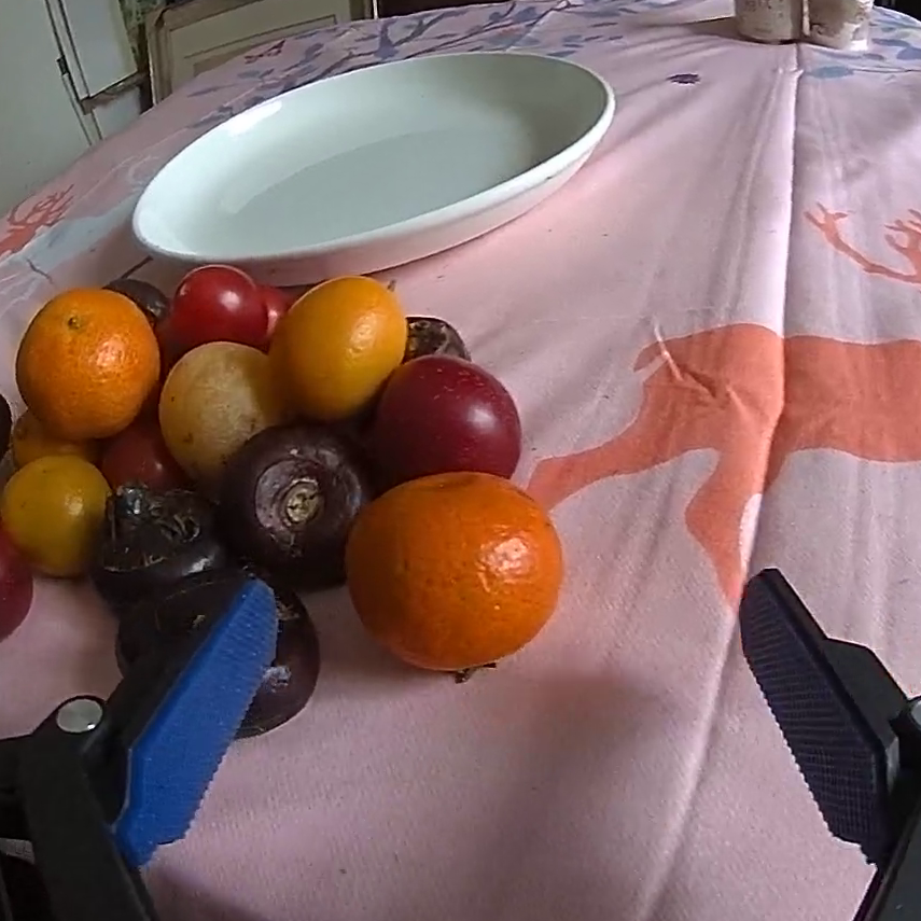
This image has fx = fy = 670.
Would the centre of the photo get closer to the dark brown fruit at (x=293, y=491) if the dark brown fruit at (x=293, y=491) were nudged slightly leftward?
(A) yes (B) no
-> B
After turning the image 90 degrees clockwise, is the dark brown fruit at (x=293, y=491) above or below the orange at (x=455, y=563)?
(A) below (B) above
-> B
